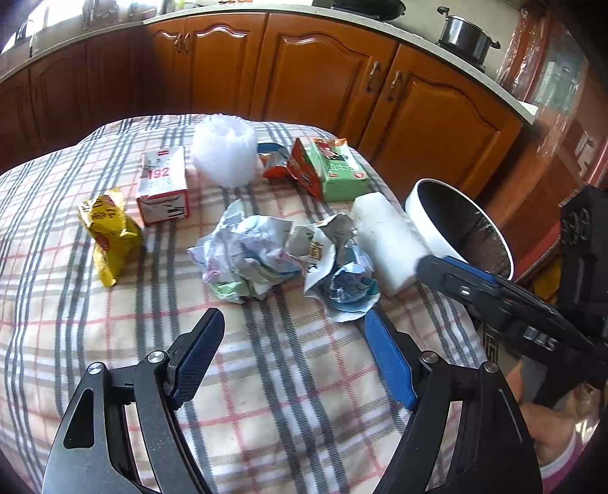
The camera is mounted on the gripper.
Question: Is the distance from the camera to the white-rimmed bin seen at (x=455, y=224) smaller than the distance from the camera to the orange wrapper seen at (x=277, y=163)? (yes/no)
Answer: No.

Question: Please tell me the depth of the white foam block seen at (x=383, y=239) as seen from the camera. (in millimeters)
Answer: 164mm.

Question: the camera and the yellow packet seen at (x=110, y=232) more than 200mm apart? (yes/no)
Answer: No.

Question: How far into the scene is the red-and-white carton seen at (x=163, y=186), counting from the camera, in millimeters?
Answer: 173mm.

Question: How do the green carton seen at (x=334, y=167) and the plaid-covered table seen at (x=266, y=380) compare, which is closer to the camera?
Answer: The plaid-covered table.

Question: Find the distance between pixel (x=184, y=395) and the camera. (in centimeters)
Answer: 6.4cm.

